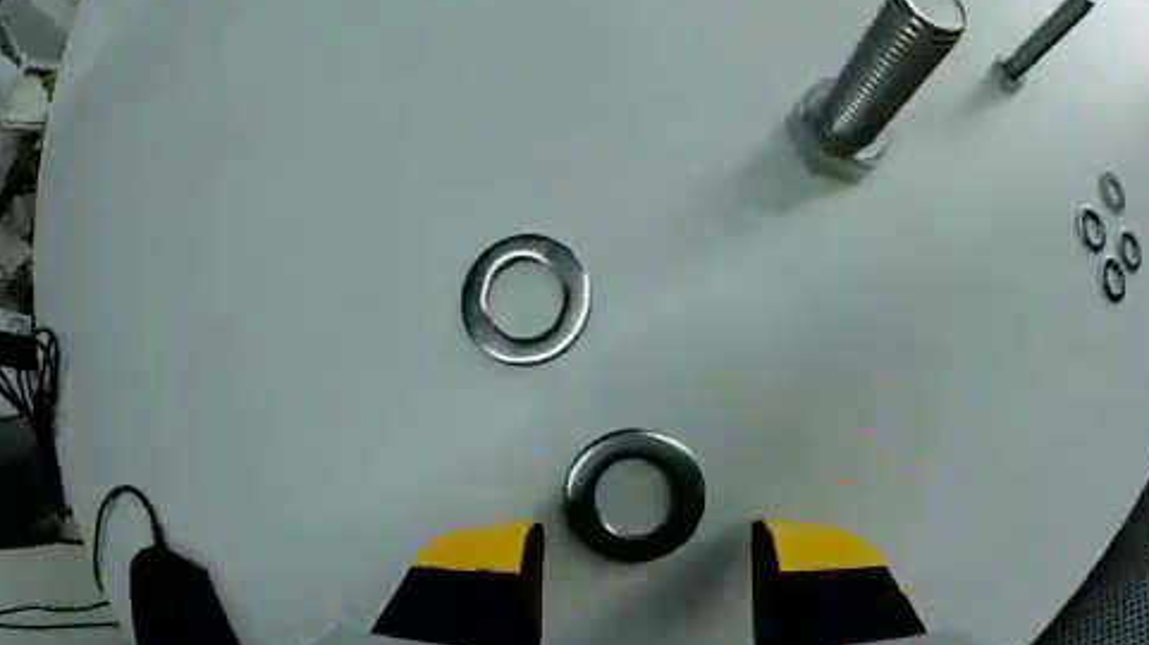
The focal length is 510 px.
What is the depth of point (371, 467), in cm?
12.8
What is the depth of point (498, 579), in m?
0.077
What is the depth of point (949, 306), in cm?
13.9
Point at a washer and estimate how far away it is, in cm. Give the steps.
Location: (674, 462)
Endpoints: (564, 496), (703, 496)
Size in pixels = 703 − 564 = 139 px
Actual size ≈ 3.7 cm
Depth = focal length × actual size / size in pixels = 510 × 3.7 / 139 = 13.6 cm
